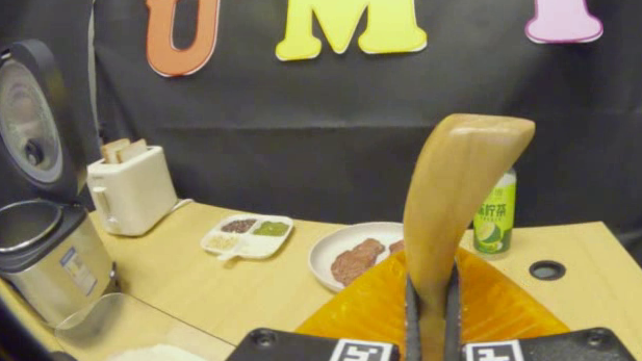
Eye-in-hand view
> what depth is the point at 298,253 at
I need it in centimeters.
around 55.5 centimeters
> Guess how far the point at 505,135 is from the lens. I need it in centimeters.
around 7.5 centimeters
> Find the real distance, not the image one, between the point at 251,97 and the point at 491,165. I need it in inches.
around 29.0 inches
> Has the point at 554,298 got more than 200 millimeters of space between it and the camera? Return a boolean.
true
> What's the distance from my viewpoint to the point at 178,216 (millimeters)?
around 730 millimeters
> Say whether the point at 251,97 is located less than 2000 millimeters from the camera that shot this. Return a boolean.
true
